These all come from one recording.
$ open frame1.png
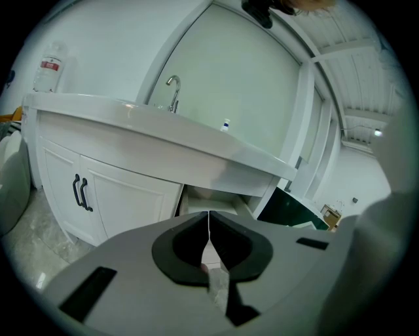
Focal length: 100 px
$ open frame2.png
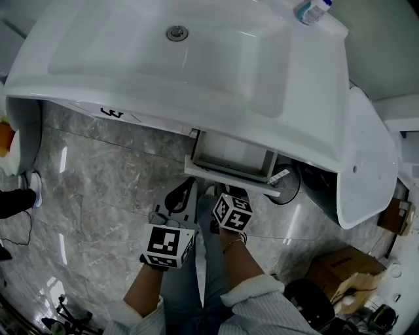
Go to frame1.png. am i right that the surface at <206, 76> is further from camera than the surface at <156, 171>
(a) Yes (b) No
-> (a) Yes
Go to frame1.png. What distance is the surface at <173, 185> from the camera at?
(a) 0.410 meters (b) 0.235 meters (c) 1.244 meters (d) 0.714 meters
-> (b) 0.235 meters
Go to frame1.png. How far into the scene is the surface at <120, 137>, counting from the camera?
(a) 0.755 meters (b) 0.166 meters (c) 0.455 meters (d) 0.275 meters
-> (b) 0.166 meters
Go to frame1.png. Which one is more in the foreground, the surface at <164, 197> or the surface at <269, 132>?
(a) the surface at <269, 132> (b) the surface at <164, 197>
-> (b) the surface at <164, 197>
